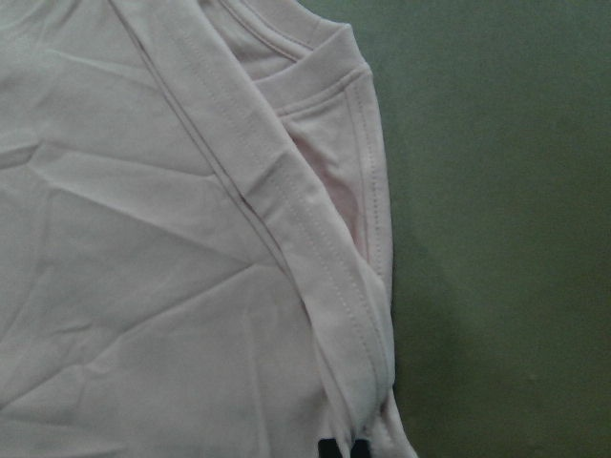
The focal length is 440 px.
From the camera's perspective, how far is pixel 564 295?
6.31 inches

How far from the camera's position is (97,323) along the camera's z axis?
0.17 m

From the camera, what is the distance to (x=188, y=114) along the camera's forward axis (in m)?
0.19

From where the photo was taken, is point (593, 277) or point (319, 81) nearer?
point (593, 277)

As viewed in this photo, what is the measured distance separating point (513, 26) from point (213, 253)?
154 mm

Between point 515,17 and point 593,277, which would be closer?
point 593,277

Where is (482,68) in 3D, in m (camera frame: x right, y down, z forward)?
(0.072, -0.065, 0.180)

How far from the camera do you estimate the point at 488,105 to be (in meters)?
0.18

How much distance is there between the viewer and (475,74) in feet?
0.59

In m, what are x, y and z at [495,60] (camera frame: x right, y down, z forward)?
(0.077, -0.068, 0.180)

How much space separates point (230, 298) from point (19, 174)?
109 mm

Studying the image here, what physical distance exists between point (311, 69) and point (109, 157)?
0.306 feet

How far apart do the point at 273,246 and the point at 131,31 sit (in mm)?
118

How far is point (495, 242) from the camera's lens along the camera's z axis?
6.54 inches

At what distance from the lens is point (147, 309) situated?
173 millimetres

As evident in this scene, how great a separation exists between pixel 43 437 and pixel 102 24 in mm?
176

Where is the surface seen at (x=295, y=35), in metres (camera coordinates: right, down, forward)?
(-0.005, -0.082, 0.189)

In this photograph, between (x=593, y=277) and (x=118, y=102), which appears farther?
(x=118, y=102)

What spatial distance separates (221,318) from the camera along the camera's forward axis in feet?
0.56

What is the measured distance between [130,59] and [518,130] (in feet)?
0.55

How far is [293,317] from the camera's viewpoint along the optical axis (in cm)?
16.7
